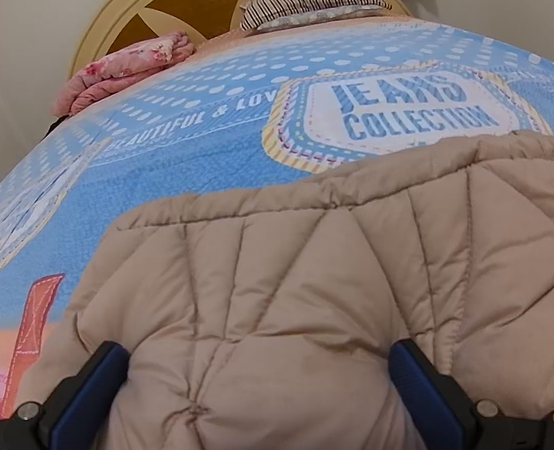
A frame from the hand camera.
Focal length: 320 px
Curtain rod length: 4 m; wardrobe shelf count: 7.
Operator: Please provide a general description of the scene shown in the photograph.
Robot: The photograph shows a bed viewed at close range, with a quilted, padded item in the foreground between the tips of a gripper. Printed bedding covers the bed, and a folded floral item and a pillow lie near the curved headboard.
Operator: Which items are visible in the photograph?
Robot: Quilted padded item, printed bedspread, folded floral item, pillow, headboard, gripper tips
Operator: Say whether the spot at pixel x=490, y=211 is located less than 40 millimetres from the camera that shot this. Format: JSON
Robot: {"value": false}
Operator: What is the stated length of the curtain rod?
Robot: 4 m
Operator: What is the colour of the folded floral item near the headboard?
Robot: The folded floral item is pink.
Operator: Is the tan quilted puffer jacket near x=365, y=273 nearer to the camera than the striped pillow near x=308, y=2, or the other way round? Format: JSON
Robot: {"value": "tan quilted puffer jacket"}
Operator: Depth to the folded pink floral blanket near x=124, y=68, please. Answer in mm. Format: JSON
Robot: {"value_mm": 928}
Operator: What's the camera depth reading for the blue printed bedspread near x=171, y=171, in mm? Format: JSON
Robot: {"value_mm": 306}
